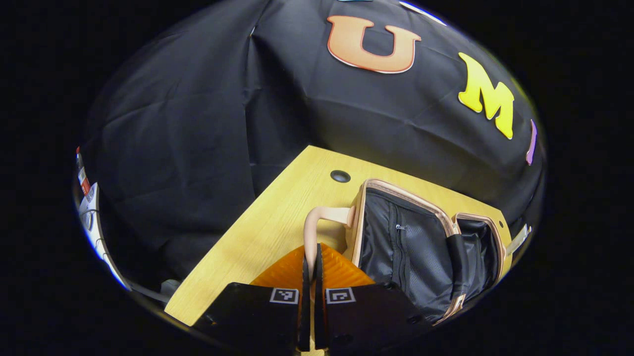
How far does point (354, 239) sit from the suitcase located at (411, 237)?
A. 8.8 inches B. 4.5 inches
B. 4.5 inches
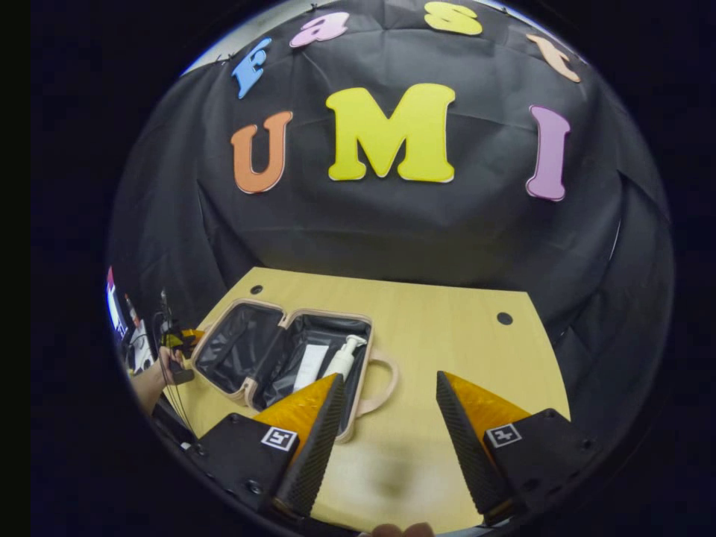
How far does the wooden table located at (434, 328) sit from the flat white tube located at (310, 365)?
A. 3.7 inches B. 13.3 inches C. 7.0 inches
B. 13.3 inches
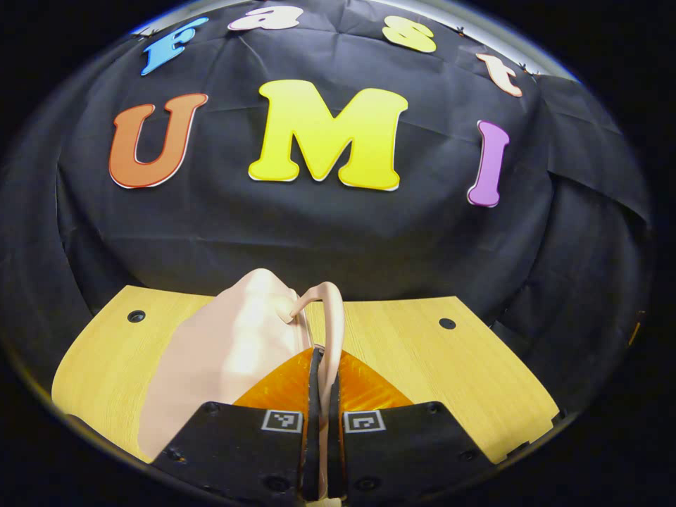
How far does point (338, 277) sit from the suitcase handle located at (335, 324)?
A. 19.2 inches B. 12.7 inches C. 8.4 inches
A. 19.2 inches
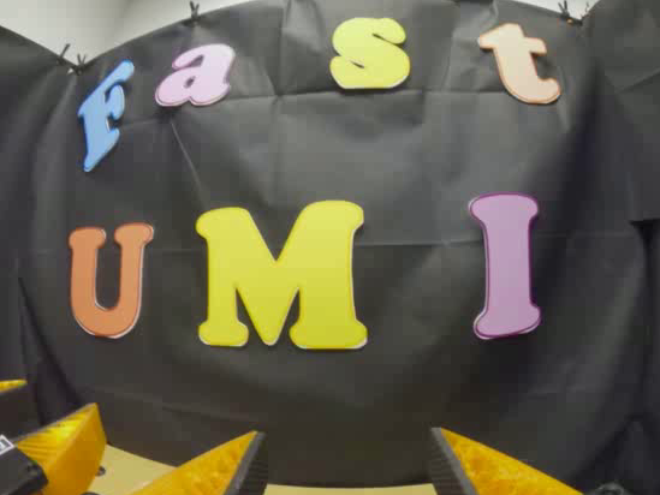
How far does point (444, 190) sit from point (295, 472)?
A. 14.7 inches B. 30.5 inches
B. 30.5 inches
